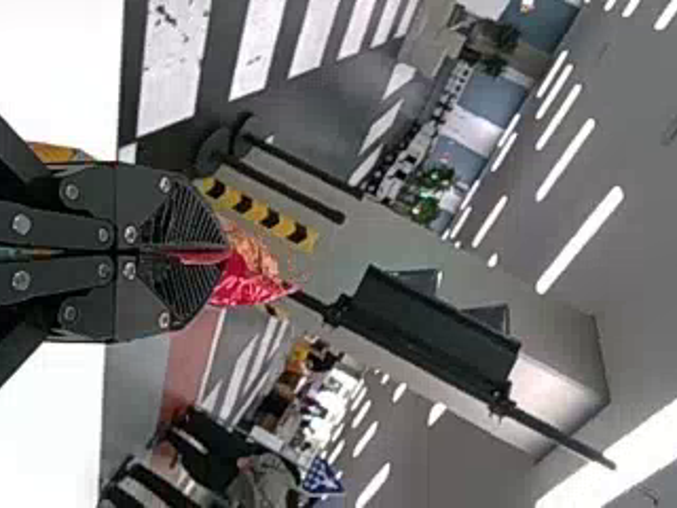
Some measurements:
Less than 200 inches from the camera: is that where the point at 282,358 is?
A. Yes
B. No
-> B.
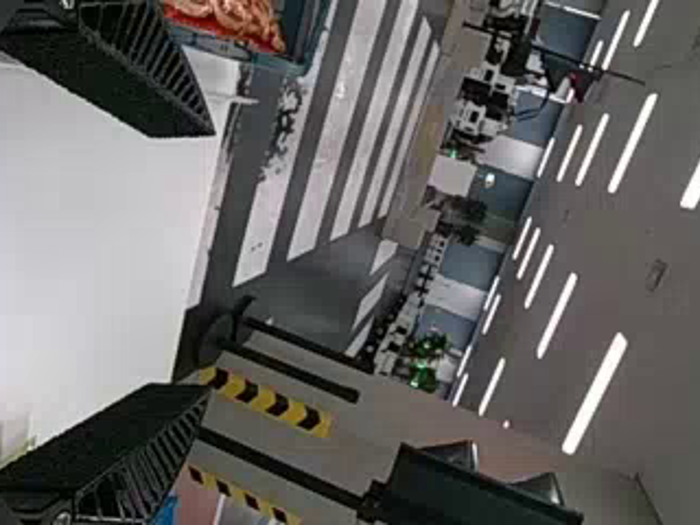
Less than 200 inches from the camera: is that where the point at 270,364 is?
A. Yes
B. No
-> A.
